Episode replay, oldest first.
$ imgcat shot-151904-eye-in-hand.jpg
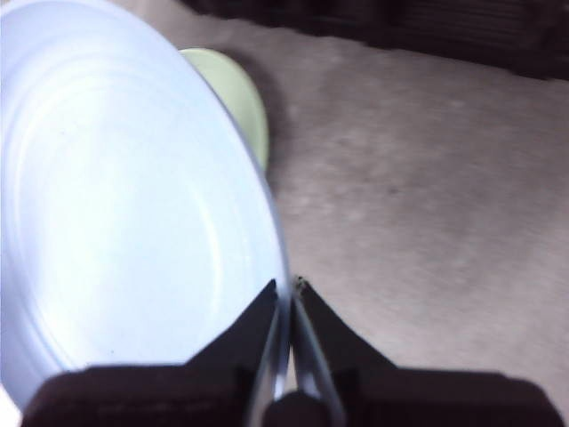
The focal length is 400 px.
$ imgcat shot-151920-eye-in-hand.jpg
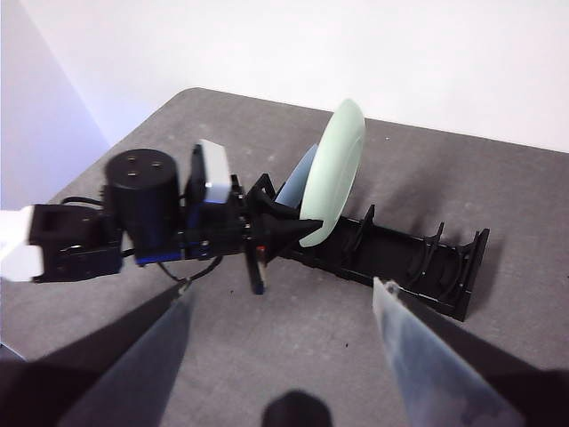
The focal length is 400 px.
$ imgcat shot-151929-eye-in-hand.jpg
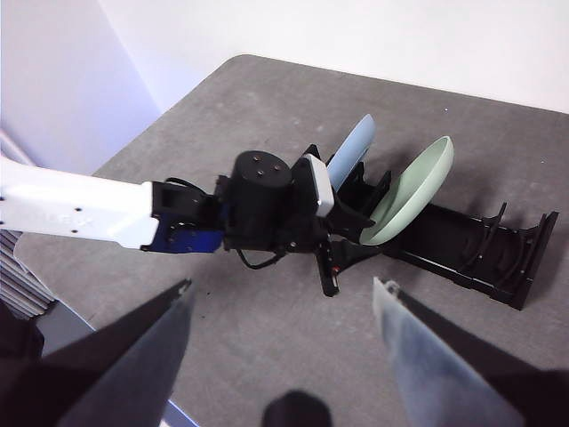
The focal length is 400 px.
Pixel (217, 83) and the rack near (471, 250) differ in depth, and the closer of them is the rack near (471, 250).
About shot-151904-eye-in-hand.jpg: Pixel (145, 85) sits 161 mm from the camera.
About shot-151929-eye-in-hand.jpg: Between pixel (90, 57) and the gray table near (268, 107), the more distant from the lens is pixel (90, 57).
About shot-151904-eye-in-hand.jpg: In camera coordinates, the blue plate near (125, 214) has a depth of 182 mm.
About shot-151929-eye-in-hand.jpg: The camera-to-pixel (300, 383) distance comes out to 547 mm.
